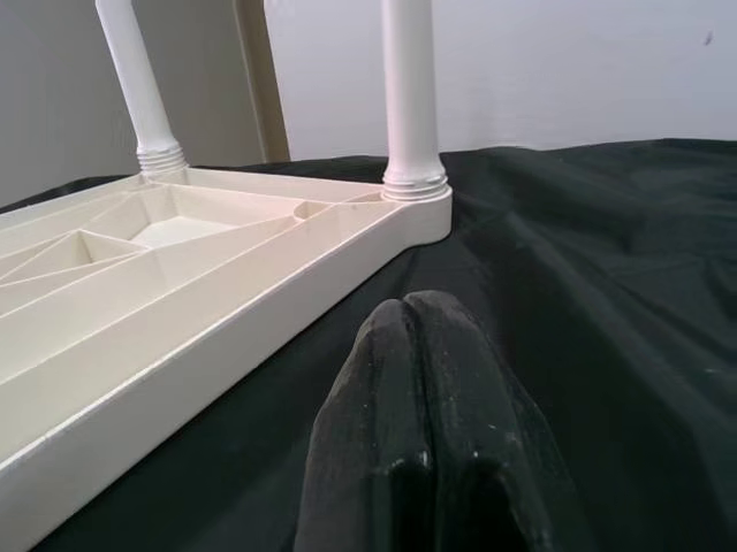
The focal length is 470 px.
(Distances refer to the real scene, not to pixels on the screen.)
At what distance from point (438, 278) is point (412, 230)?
0.149 ft

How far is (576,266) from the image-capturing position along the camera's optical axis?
26.9 centimetres

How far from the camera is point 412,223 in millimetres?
301

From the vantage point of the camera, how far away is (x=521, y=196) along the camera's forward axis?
36.2 cm

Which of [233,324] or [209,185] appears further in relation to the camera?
[209,185]

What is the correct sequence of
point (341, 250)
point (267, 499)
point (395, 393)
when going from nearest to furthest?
point (395, 393), point (267, 499), point (341, 250)

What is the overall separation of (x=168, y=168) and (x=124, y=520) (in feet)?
1.19

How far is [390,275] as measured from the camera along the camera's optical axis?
276 millimetres

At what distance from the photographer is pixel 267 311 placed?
0.21 metres

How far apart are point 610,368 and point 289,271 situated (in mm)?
168

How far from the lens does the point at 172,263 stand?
269 mm

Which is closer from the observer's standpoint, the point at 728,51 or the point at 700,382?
the point at 700,382

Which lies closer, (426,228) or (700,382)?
(700,382)

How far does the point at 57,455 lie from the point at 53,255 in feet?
0.63

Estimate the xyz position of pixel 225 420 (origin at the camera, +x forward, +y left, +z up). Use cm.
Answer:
(18.4, 5.6, -6.0)

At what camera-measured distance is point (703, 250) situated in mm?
271

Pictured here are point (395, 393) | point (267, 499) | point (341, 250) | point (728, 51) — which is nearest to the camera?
point (395, 393)

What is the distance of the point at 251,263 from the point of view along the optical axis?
249 millimetres

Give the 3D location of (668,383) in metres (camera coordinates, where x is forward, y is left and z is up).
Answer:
(0.180, -0.117, -0.045)

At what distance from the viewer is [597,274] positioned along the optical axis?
261 mm

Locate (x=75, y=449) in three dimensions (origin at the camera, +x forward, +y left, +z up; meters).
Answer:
(0.147, 0.093, -0.057)

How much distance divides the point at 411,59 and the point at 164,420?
0.746ft

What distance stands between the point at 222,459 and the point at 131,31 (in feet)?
1.30
